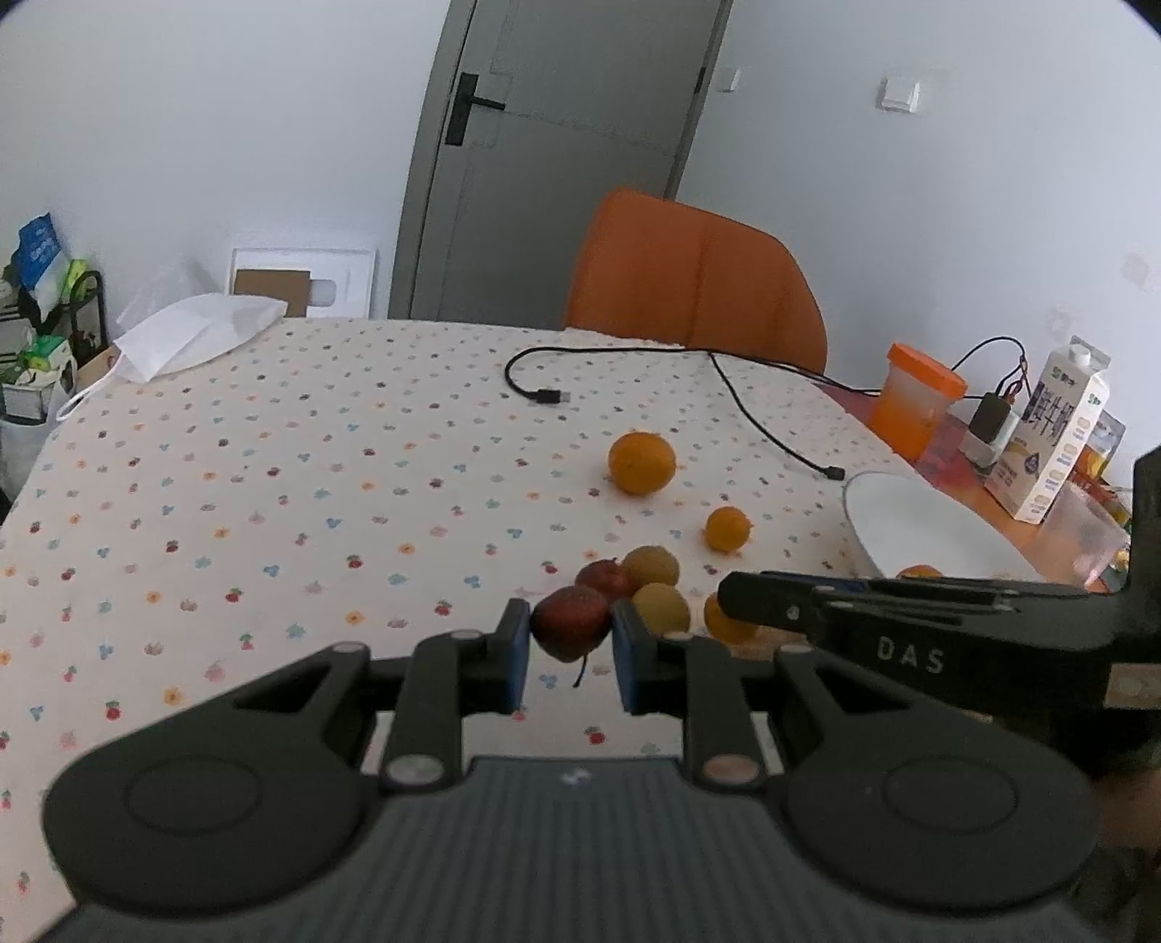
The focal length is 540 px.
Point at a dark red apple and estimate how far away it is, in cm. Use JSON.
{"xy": [570, 620], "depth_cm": 14.1}
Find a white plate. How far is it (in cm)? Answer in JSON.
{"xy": [905, 521], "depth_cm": 34.5}
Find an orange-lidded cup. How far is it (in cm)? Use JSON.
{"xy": [921, 387], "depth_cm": 48.0}
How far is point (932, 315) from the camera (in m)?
0.868
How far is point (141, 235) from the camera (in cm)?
110.4
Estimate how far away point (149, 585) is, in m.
0.171
